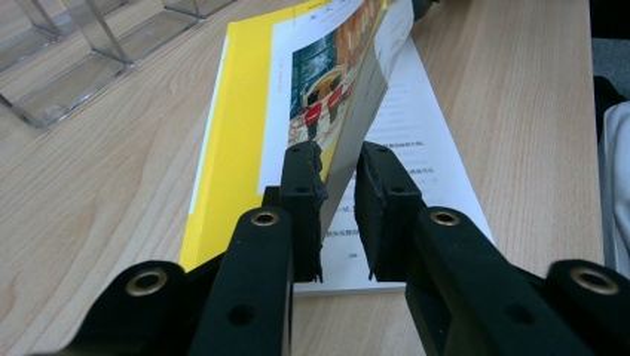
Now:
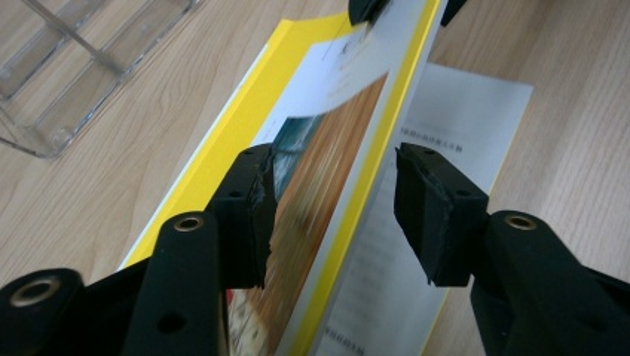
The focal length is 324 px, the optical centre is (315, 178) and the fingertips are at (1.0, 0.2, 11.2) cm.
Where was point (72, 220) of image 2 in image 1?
[65, 182]
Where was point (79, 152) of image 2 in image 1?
[74, 126]
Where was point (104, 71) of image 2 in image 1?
[105, 64]
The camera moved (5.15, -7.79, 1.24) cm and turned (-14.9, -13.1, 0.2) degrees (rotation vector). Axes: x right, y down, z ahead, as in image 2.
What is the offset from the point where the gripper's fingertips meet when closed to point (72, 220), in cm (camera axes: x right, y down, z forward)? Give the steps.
In image 1: (65, 182)
Lens distortion: small
Without the rotation = (65, 182) rotated by (14.9, 13.1, -0.2) degrees = (162, 102)
Disparity in y = 102 - 220 = -118 px
Pixels from centre = 102 - 178 = -76 px
Depth = (focal length * move down - pixels from centre * move ahead) / disparity = (324 * (-7.79) - (-76) * 1.24) / (-118) = (-2523.96 - (-94.24)) / (-118) = -2429.72 / (-118) = 20.6 cm
Right of the camera ≈ -15.7 cm
Down from the camera ≈ 2.7 cm
Offset = (right, down, depth) - fingertips = (-15.7, 2.7, 20.6) - (1.0, 0.2, 11.2) = (-16.7, 2.5, 9.4) cm
Between the fingers? no
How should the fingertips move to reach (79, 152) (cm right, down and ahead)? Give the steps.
In image 1: (74, 126)
Lens distortion: small
Without the rotation = (74, 126) rotated by (14.9, 13.1, -0.2) degrees = (161, 47)
Disparity in y = 47 - 152 = -105 px
Pixels from centre = 47 - 178 = -131 px
Depth = (focal length * move down - pixels from centre * move ahead) / disparity = (324 * (-7.79) - (-131) * 1.24) / (-105) = (-2523.96 - (-162.44)) / (-105) = -2361.52 / (-105) = 22.5 cm
Right of the camera ≈ -16.6 cm
Down from the camera ≈ -1.9 cm
Offset = (right, down, depth) - fingertips = (-16.6, -1.9, 22.5) - (1.0, 0.2, 11.2) = (-17.6, -2.1, 11.3) cm
Between the fingers? no
